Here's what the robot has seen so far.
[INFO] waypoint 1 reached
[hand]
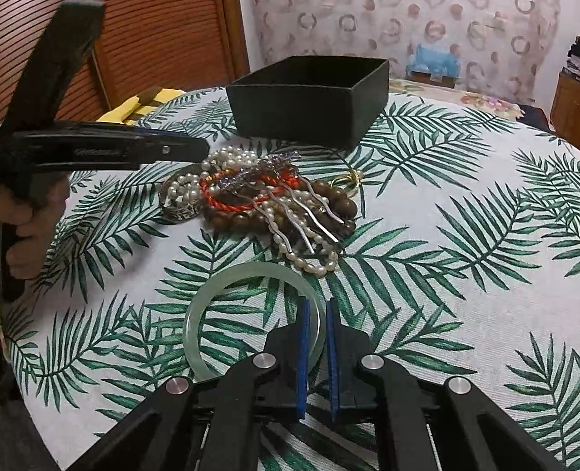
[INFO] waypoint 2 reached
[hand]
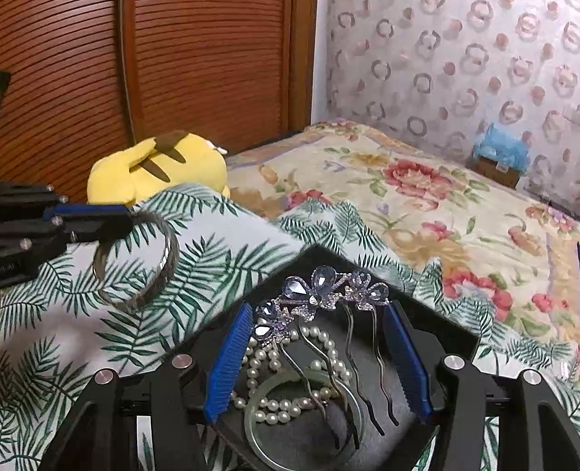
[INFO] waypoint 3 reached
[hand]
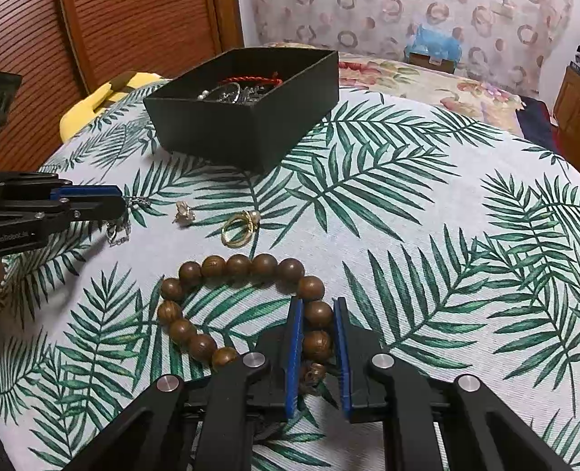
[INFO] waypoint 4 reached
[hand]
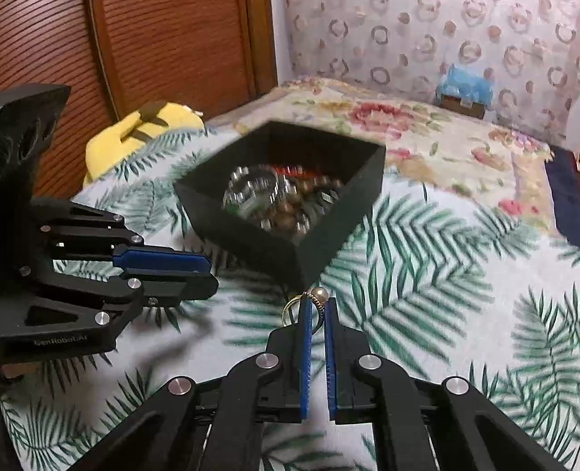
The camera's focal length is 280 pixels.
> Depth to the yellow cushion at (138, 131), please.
64.1 cm.
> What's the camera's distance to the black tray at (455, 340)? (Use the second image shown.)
13.3 cm.
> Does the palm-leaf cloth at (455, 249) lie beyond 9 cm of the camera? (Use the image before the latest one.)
Yep.
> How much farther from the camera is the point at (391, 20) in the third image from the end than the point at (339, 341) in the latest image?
129.9 cm.
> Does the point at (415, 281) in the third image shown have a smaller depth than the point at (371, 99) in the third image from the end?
Yep.
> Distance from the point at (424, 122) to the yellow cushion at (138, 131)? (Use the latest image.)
102.9 cm.
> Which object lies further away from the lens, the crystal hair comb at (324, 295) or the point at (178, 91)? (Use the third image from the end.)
The point at (178, 91).
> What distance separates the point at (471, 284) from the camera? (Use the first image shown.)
12.6 cm.
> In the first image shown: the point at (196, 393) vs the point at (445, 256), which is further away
The point at (445, 256).
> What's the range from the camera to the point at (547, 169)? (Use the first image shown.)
17.9 cm.
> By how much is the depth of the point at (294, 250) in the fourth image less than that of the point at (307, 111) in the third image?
5.1 cm.
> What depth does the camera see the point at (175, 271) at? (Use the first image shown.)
16.6 cm.
